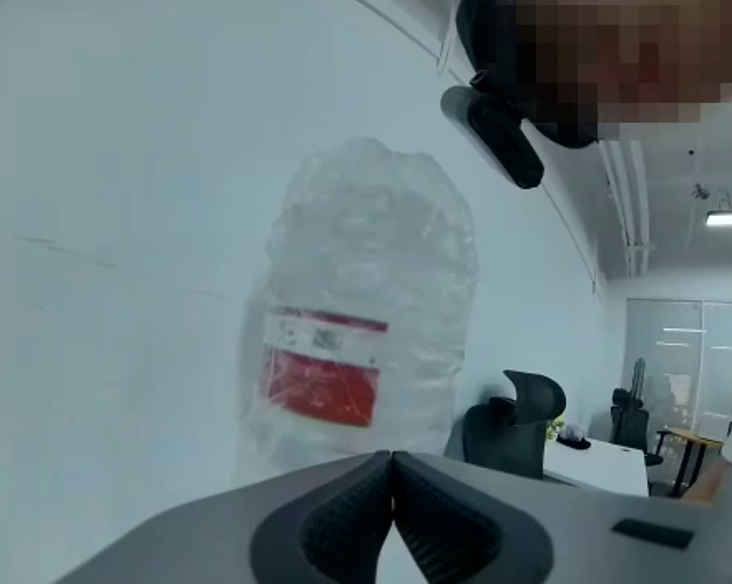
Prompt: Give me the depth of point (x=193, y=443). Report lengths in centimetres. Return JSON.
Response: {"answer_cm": 30.3}

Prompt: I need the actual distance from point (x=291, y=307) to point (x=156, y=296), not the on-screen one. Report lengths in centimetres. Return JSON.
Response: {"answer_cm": 24.2}

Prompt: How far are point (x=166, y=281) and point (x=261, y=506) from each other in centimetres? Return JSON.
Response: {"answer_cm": 38.1}

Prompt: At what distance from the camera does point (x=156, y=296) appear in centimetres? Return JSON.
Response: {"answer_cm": 31.3}

